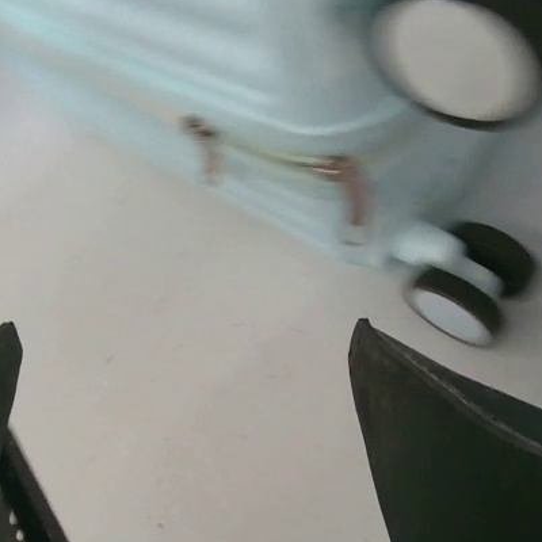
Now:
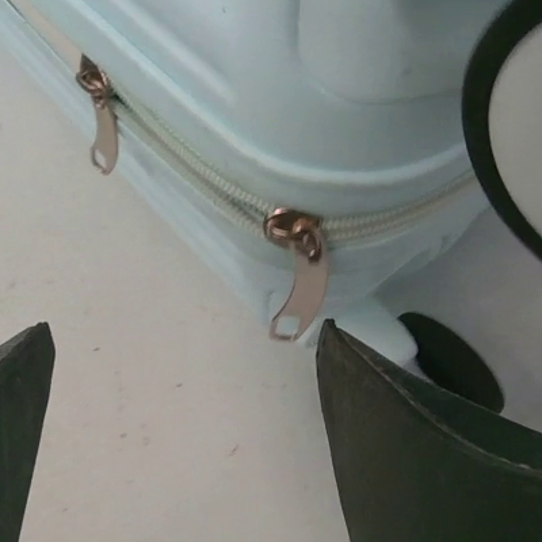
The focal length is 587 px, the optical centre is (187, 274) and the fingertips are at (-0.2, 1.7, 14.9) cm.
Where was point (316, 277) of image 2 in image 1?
[364, 196]
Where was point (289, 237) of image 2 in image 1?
[339, 173]
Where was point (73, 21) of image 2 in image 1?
[170, 97]
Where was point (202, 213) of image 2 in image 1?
[282, 185]
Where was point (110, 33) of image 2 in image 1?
[200, 96]
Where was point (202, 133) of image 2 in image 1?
[267, 130]
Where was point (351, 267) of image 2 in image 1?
[385, 185]
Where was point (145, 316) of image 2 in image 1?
[263, 291]
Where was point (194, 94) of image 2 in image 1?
[260, 111]
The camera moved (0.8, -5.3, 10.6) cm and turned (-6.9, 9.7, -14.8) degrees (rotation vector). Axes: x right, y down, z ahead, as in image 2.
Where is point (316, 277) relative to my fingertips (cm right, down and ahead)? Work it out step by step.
Match in image 1: (364, 196)
Lens distortion: small
Corrected for the turn = (364, 196) rotated by (6.9, -9.7, 14.8) degrees = (286, 162)
Parallax in y = 162 - 277 = -115 px
Pixels from centre = 162 - 274 = -112 px
Depth = (focal length * move down - pixels from centre * move ahead) / parallax = (587 * (-5.3) - (-112) * 10.6) / (-115) = (-3111.1 - (-1187.2)) / (-115) = -1923.9 / (-115) = 16.7 cm
Right of the camera = (x - centre x) * depth / focal length = (316 - 187) * 16.7 / 587 = 3.7 cm
Down from the camera = (y - centre y) * depth / focal length = (277 - 274) * 16.7 / 587 = 0.1 cm
Offset = (right, down, depth) - fingertips = (3.7, 0.1, 16.7) - (-0.2, 1.7, 14.9) = (3.9, -1.6, 1.8) cm
Would closing now pinch that exact spot? no
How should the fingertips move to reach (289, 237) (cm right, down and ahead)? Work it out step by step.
Match in image 1: (339, 173)
Lens distortion: small
Corrected for the turn = (339, 173) rotated by (6.9, -9.7, 14.8) degrees = (269, 133)
Parallax in y = 133 - 237 = -104 px
Pixels from centre = 133 - 274 = -141 px
Depth = (focal length * move down - pixels from centre * move ahead) / parallax = (587 * (-5.3) - (-141) * 10.6) / (-104) = (-3111.1 - (-1494.6)) / (-104) = -1616.5 / (-104) = 15.5 cm
Right of the camera = (x - centre x) * depth / focal length = (289 - 187) * 15.5 / 587 = 2.7 cm
Down from the camera = (y - centre y) * depth / focal length = (237 - 274) * 15.5 / 587 = -1.0 cm
Offset = (right, down, depth) - fingertips = (2.7, -1.0, 15.5) - (-0.2, 1.7, 14.9) = (2.9, -2.7, 0.6) cm
Would closing now pinch that exact spot? no
